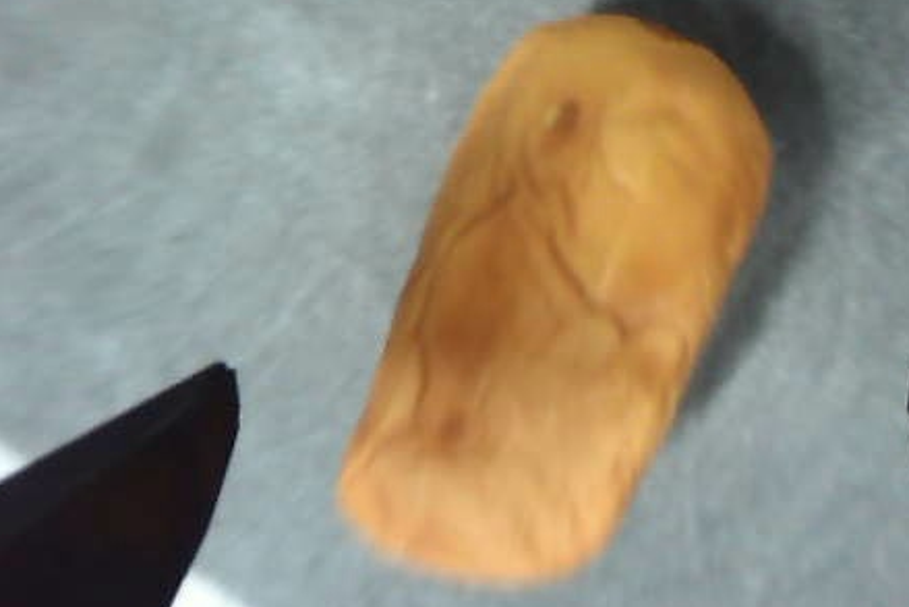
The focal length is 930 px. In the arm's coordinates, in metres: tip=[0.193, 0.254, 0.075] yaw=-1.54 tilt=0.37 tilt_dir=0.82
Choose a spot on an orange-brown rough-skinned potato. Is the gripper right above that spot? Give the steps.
Orange-brown rough-skinned potato: pixel (601, 199)
Where the gripper would land: (588, 382)
Gap right in the picture ≈ 0.001 m
Gap up in the picture ≈ 0.025 m
Picture right, in the arm's axes = (cos(yaw), sin(yaw)) = (cos(-1.54), sin(-1.54)) = (0.031, -1.000)
Picture up, in the arm's axes = (-sin(yaw), cos(yaw)) = (1.000, 0.031)
Move = gap right × picture right + gap up × picture up = 0.001 × (0.031, -1.000) + 0.025 × (1.000, 0.031) = (0.025, 0.000) m
New position = tip + move = (0.193, 0.254) + (0.025, 0.000) = (0.218, 0.254) m
Distance to move = √(0.025² + 0.000²) = 0.025 m
Lined up (within 0.02 m)? 0.025 ≥ 0.02, so no
